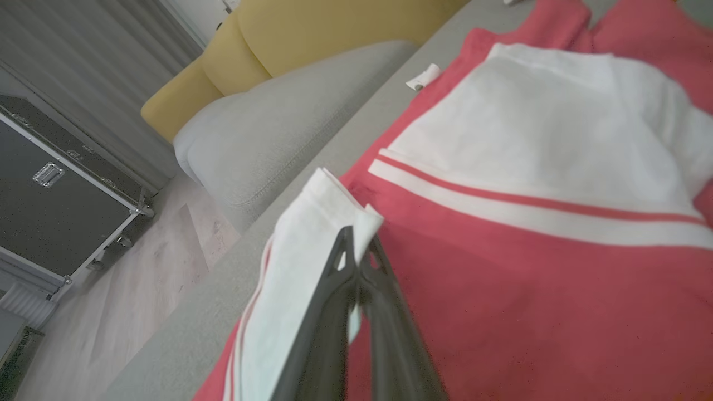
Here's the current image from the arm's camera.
Question: What's the depth of the red cloth at (501, 267) in this frame?
[A] 0.146 m
[B] 0.100 m
[C] 0.213 m
[D] 0.069 m
Answer: [B]

Question: Need the closer of the point at (160, 111) and the point at (149, 201) to the camera.
[A] the point at (149, 201)
[B] the point at (160, 111)
Answer: [B]

Question: Looking at this photo, what's the depth of the point at (609, 322)?
[A] 0.030 m
[B] 0.049 m
[C] 0.131 m
[D] 0.080 m
Answer: [D]

Question: Give the depth of the point at (92, 226) relative to the camera.
[A] 0.500 m
[B] 1.852 m
[C] 0.962 m
[D] 3.565 m
Answer: [B]

Question: Of the point at (140, 195) and the point at (413, 279), which lies nearer to the camera?
[A] the point at (140, 195)
[B] the point at (413, 279)
Answer: [B]

Question: At what distance from the camera does the point at (648, 257) appear?
[A] 0.082 m
[B] 0.160 m
[C] 0.611 m
[D] 0.313 m
Answer: [A]

